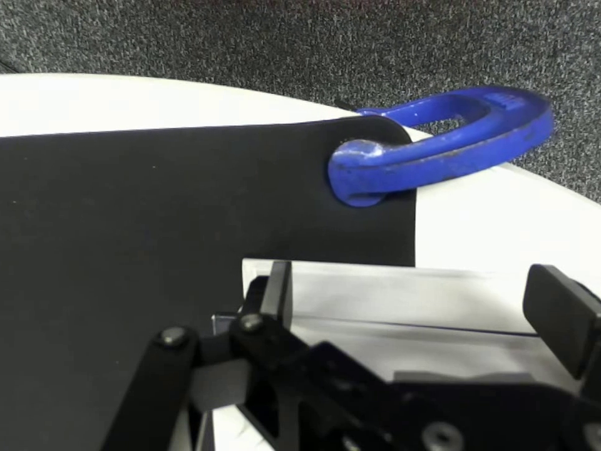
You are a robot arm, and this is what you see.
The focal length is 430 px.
Q: Out of the surface at [528, 51] and the surface at [22, 247], which one is the farther away?
(A) the surface at [22, 247] (B) the surface at [528, 51]
A: B
Q: The surface at [558, 158] and the surface at [491, 238]: which is further from the camera?
(A) the surface at [558, 158] (B) the surface at [491, 238]
A: A
Q: What's the depth of the surface at [149, 110] in this frame?
(A) 19 centimeters (B) 10 centimeters
A: A
Q: Is the surface at [423, 24] out past 40 centimeters from the camera?
(A) Yes (B) No
A: A
Q: How far does the camera sit from the surface at [570, 70]?
(A) 174 centimeters (B) 118 centimeters (C) 80 centimeters
A: C
